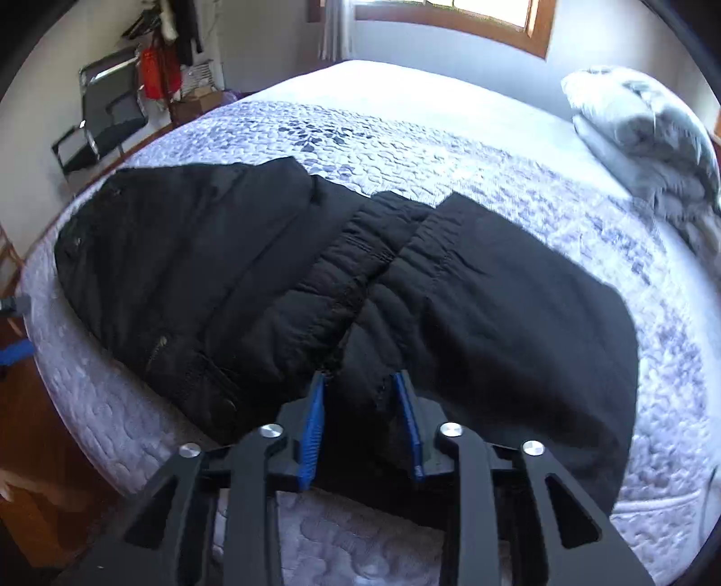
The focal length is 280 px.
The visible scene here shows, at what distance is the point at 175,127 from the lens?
4.815 ft

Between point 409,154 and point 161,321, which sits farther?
point 409,154

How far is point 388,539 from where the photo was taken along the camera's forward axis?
0.13m

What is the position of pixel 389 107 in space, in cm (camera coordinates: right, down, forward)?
(7.6, -53.2, 59.9)

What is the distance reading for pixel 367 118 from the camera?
0.51m

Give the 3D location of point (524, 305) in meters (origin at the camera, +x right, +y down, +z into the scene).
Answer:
(0.089, 0.000, 0.131)

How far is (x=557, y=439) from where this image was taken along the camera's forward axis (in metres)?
0.10

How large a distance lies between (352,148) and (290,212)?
27.5 cm

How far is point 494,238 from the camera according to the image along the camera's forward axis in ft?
0.53

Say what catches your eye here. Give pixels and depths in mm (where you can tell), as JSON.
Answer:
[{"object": "pants", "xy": [496, 307], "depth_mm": 129}, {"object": "chair", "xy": [104, 117]}]

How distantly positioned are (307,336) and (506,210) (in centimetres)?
32.0

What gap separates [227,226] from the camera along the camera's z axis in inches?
7.12

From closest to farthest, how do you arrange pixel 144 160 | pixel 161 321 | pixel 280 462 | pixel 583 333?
pixel 280 462 → pixel 583 333 → pixel 161 321 → pixel 144 160

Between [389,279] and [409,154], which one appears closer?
[389,279]

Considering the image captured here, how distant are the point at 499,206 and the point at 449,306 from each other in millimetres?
275

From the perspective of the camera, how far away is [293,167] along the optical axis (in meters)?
0.22

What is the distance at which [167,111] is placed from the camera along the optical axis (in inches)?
54.30

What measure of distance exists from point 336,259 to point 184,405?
12.9 cm
